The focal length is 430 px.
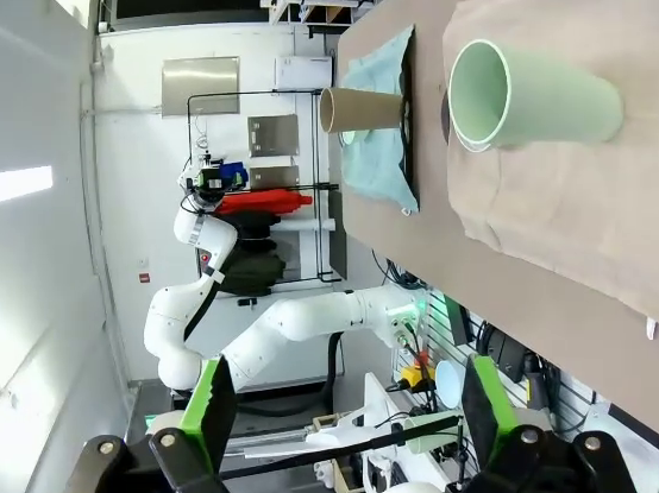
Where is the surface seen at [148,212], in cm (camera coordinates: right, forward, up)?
(-201.7, 451.2, 38.8)

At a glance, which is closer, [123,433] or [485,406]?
[485,406]

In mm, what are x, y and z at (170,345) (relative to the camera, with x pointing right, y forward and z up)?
(-425, 1080, -261)

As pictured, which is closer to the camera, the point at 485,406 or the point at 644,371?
the point at 485,406

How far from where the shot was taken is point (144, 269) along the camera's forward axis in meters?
4.64

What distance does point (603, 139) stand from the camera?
35.4cm

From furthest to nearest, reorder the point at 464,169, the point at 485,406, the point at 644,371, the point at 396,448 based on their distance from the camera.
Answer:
the point at 396,448 → the point at 464,169 → the point at 644,371 → the point at 485,406

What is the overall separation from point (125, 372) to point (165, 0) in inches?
172.09

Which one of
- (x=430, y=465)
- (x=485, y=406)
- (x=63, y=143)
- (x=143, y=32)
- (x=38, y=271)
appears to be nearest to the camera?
(x=485, y=406)

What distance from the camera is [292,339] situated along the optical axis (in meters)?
1.09

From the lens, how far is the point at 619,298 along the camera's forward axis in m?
0.37

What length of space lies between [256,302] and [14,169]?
3030 millimetres

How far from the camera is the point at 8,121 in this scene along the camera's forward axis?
2.23m

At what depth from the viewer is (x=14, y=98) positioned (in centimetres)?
228.0

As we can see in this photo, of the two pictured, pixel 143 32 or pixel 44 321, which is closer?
pixel 44 321

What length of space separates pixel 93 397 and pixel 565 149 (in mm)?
4471

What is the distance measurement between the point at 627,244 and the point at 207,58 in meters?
4.70

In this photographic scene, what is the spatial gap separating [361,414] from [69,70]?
383.8 centimetres

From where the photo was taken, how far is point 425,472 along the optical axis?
103.6 cm

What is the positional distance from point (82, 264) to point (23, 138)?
5.480 feet

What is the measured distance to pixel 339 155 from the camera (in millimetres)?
4354

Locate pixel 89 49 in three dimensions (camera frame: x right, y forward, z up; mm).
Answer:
(-2546, 3760, 2095)

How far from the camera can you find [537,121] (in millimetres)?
311
